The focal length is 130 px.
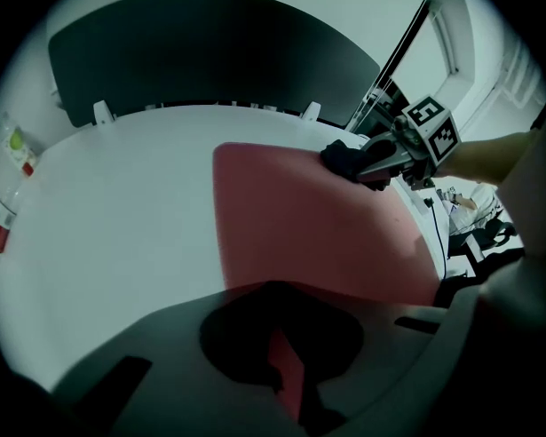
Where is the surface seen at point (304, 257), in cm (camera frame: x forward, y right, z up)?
(13.6, 3.3, -4.1)

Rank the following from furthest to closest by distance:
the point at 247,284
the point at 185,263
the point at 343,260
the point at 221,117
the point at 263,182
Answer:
the point at 221,117 > the point at 263,182 > the point at 343,260 > the point at 247,284 > the point at 185,263

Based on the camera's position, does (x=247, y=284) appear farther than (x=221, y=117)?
No

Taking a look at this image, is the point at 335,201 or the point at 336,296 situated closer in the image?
the point at 336,296

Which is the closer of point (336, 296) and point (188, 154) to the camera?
point (336, 296)

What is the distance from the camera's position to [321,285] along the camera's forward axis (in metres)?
0.127

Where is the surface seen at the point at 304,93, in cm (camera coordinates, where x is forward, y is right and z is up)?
(26.7, 7.9, 32.3)

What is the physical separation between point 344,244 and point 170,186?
21.3 cm

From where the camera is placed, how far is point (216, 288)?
9.9 centimetres

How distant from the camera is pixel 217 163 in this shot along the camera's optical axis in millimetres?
162

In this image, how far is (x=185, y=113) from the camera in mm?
206

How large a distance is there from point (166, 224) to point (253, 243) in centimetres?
8.6

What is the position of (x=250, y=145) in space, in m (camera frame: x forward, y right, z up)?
(0.199, -0.036, 0.118)

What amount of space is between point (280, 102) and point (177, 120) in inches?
9.73

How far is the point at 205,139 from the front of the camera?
18.1 cm

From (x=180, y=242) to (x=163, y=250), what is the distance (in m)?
0.017

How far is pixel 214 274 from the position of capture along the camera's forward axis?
0.103 metres

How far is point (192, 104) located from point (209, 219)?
0.320 meters

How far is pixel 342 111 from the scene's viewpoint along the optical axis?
0.329 meters

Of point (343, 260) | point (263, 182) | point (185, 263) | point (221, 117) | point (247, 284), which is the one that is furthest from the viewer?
point (221, 117)

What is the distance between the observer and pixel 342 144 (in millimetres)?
227

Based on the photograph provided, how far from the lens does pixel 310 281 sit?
127mm

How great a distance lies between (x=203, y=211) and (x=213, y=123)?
0.196 metres
